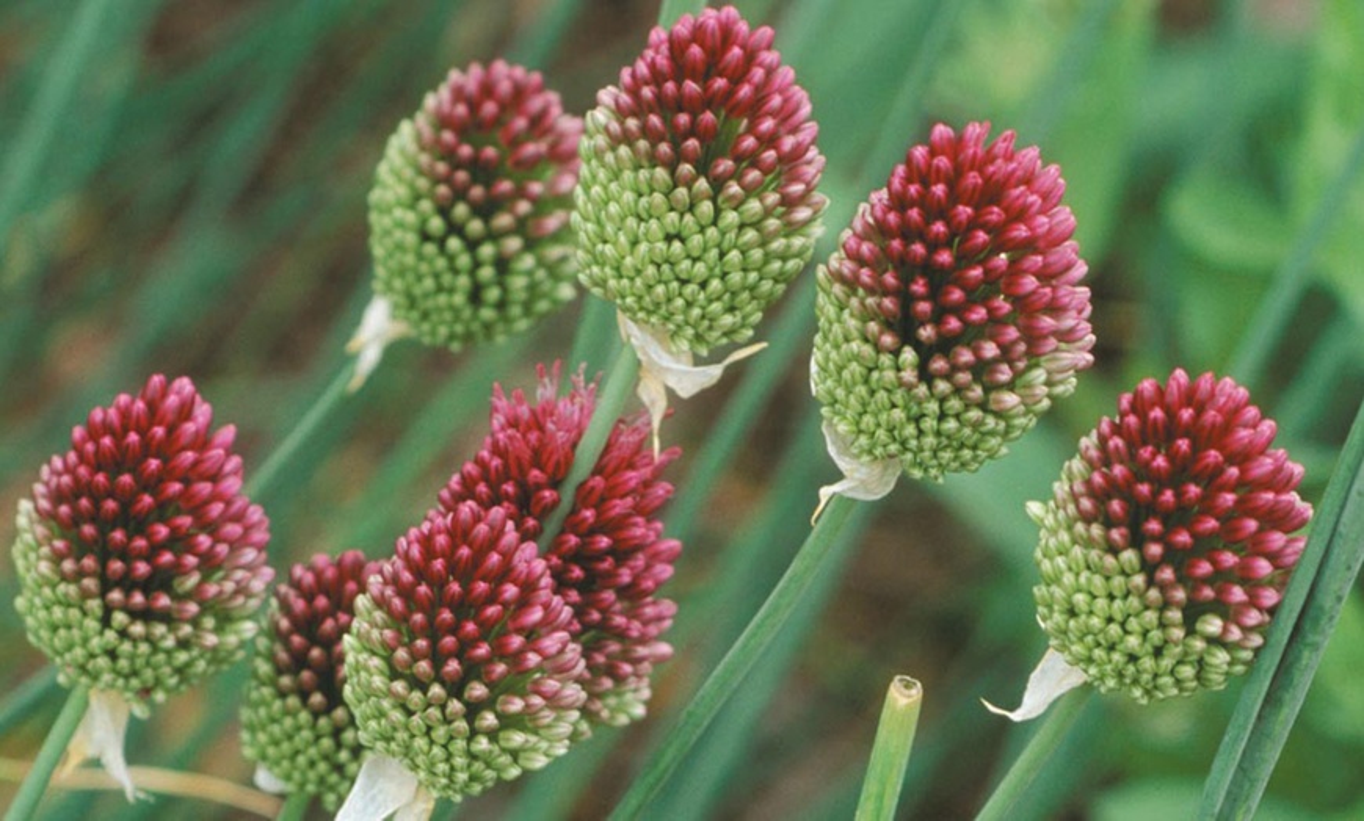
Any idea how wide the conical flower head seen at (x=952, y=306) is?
2.4 cm
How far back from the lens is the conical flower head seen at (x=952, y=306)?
22.1 cm
